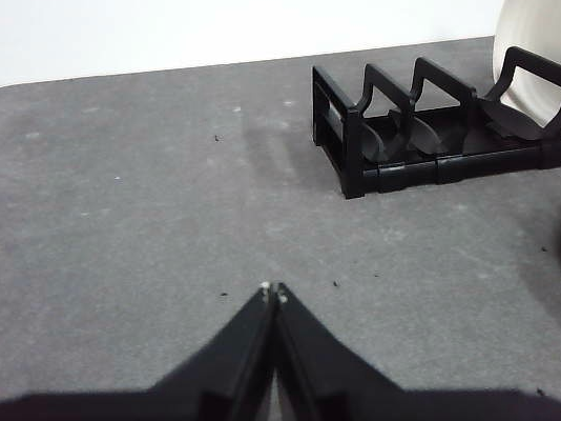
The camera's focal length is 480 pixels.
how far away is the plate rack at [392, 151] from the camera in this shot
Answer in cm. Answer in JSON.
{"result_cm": 39.8}
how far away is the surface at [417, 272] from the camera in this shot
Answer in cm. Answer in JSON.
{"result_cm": 31.5}
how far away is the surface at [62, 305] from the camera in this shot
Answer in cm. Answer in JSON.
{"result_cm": 30.4}
